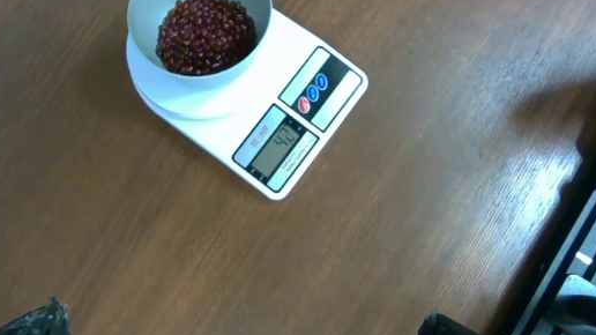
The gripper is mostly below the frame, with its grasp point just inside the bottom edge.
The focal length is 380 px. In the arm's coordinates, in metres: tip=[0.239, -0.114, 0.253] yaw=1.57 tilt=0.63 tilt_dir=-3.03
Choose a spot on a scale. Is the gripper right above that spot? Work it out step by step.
Scale: at (262, 121)
Going straight down, the gripper lands at: (270, 280)
Offset right in the image: about -0.006 m
Offset up in the image: about 0.148 m
Image right, in the arm's axes = (cos(yaw), sin(yaw)) = (cos(1.57), sin(1.57)) = (0.001, 1.000)
Image up, in the arm's axes = (-sin(yaw), cos(yaw)) = (-1.000, 0.001)
Move = offset right * image right + offset up * image up = -0.006 * (0.001, 1.000) + 0.148 * (-1.000, 0.001) = (-0.148, -0.006) m
Goal = tip + move = (0.239, -0.114) + (-0.148, -0.006) = (0.091, -0.120) m
Length of the move = sqrt((-0.148)^2 + (-0.006)^2) = 0.148 m
Lined up (within 0.02 m)? 0.148 >= 0.02, so no
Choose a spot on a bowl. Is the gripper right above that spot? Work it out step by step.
Bowl: at (154, 10)
Going straight down, the gripper lands at: (270, 280)
Offset right in the image: about -0.103 m
Offset up in the image: about 0.241 m
Image right, in the arm's axes = (cos(yaw), sin(yaw)) = (cos(1.57), sin(1.57)) = (0.001, 1.000)
Image up, in the arm's axes = (-sin(yaw), cos(yaw)) = (-1.000, 0.001)
Move = offset right * image right + offset up * image up = -0.103 * (0.001, 1.000) + 0.241 * (-1.000, 0.001) = (-0.241, -0.103) m
Goal = tip + move = (0.239, -0.114) + (-0.241, -0.103) = (-0.002, -0.217) m
Length of the move = sqrt((-0.241)^2 + (-0.103)^2) = 0.262 m
Lined up (within 0.02 m)? 0.262 >= 0.02, so no
